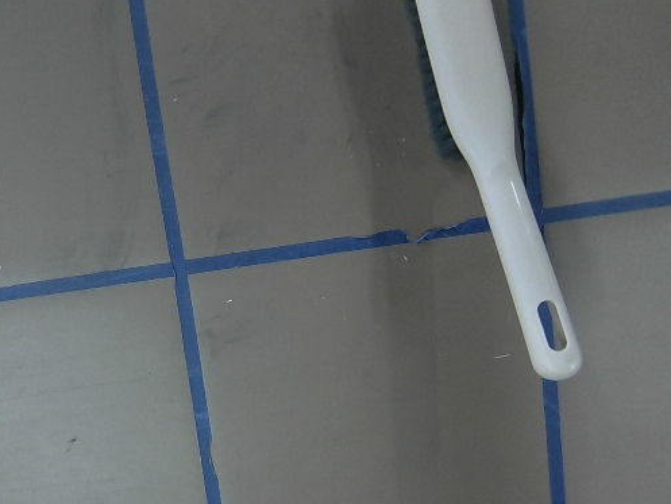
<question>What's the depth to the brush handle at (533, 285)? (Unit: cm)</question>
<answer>approximately 33.6 centimetres</answer>
